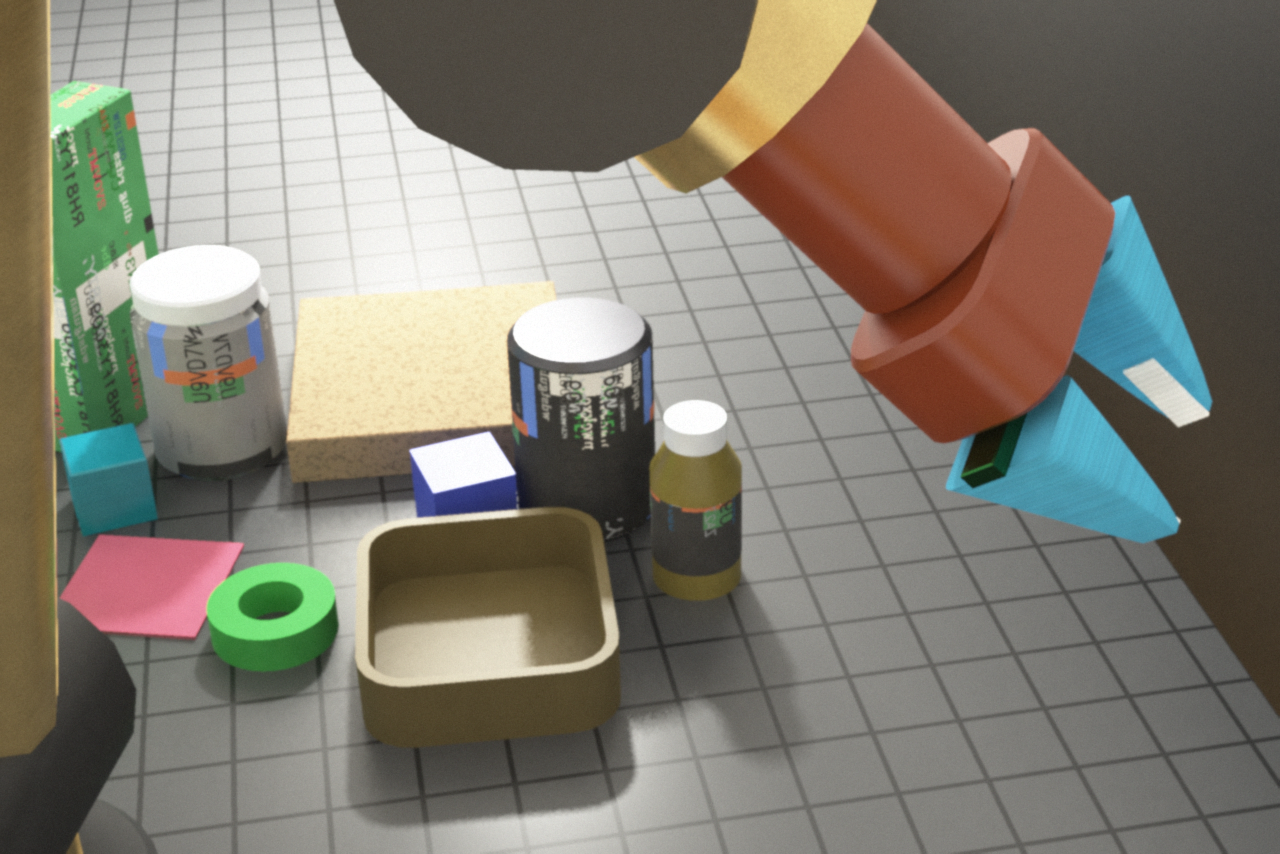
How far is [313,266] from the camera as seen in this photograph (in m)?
1.306

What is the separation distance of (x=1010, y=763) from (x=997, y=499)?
35.4 centimetres

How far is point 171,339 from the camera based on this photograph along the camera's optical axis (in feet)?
3.401

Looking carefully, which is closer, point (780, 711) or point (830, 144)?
point (830, 144)

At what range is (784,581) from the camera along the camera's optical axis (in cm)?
99.8

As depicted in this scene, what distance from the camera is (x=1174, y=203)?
1170mm

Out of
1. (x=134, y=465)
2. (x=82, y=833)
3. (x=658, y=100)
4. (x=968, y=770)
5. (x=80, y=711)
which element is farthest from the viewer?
(x=134, y=465)

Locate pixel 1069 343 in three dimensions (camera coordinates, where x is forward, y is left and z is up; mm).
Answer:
(532, -116, 22)

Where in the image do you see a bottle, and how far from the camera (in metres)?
(696, 505), 0.956 metres

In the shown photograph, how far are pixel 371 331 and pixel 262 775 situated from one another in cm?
35.7

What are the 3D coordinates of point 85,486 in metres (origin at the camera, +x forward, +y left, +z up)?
(1.032, 0.289, -0.031)

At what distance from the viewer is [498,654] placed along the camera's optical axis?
94.9 cm

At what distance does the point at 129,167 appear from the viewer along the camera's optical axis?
3.567 ft

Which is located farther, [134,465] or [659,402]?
[659,402]

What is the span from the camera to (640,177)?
1.411 meters

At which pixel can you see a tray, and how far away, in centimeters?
[483, 623], 97.0 centimeters

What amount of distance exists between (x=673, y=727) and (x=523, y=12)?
499 mm

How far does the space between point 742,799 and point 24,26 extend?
46.5cm

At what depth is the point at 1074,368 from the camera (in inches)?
53.68
